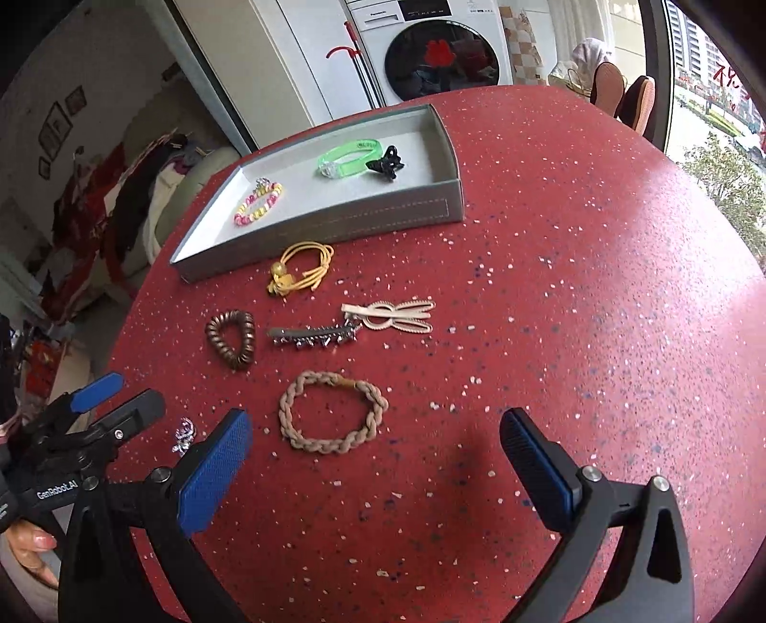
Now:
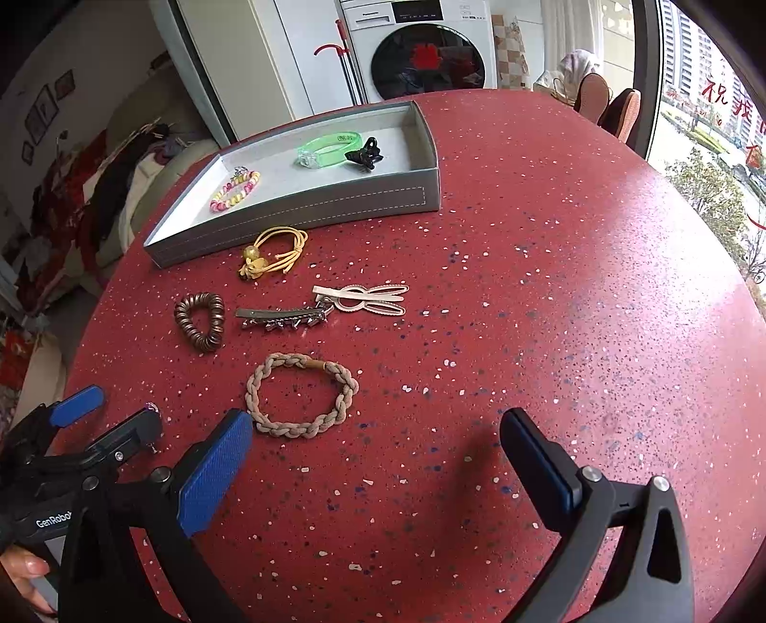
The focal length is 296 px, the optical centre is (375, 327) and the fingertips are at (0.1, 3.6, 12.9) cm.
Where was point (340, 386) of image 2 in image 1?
[370, 404]
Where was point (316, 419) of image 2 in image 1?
[348, 436]
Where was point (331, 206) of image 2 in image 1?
[356, 220]
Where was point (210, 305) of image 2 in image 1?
[241, 324]
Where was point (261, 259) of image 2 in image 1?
[288, 275]
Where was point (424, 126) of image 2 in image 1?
[443, 131]
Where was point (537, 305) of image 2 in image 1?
[561, 319]
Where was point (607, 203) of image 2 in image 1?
[629, 205]
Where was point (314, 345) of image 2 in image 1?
[345, 363]
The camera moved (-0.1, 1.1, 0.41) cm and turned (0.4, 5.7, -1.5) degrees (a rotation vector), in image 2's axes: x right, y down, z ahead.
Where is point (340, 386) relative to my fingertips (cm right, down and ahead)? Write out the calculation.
In image 1: (370, 404)
Lens distortion: small
Without the rotation = (370, 404) rotated by (-0.4, -5.7, 1.5) degrees = (338, 406)
Shift in y = 406 − 386 = 20 px
Pixels from centre = 406 − 327 = 79 px
Depth = (focal length × move down − pixels from centre × move ahead) / shift = (296 × 1.1 − 79 × 0.41) / 20 = (325.6 − 32.39) / 20 = 293.21 / 20 = 14.7 cm
Right of the camera = (x − centre x) × depth / focal length = (340 − 375) × 14.7 / 296 = -1.7 cm
Down from the camera = (y − centre y) × depth / focal length = (386 − 327) × 14.7 / 296 = 2.9 cm
Offset = (right, down, depth) − fingertips = (-1.7, 2.9, 14.7) − (0.1, 3.6, 12.9) = (-1.8, -0.7, 1.8) cm
Is that point where the fingertips would close? no
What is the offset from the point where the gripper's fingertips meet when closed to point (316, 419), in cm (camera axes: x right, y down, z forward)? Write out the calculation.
In image 1: (348, 436)
Lens distortion: small
Without the rotation = (348, 436) rotated by (-0.4, -5.7, 1.5) degrees = (315, 439)
Shift in y = 439 − 419 = 20 px
Pixels from centre = 439 − 327 = 112 px
Depth = (focal length × move down − pixels from centre × move ahead) / shift = (296 × 1.1 − 112 × 0.41) / 20 = (325.6 − 45.92) / 20 = 279.68 / 20 = 14.0 cm
Right of the camera ≈ -2.9 cm
Down from the camera ≈ 4.6 cm
Offset = (right, down, depth) − fingertips = (-2.9, 4.6, 14.0) − (0.1, 3.6, 12.9) = (-3.0, 1.0, 1.1) cm
Is that point where the fingertips would close? maybe
